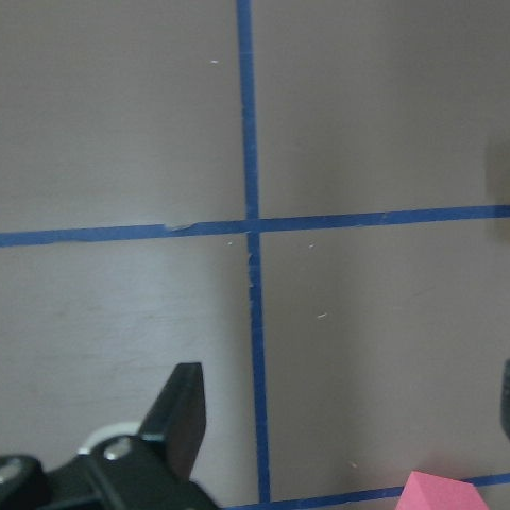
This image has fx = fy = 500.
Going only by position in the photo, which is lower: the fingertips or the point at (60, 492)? the point at (60, 492)
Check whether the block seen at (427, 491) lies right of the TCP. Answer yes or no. yes
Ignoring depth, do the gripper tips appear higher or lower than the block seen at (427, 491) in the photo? higher
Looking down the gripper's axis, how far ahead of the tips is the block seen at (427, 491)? approx. 21.2 centimetres
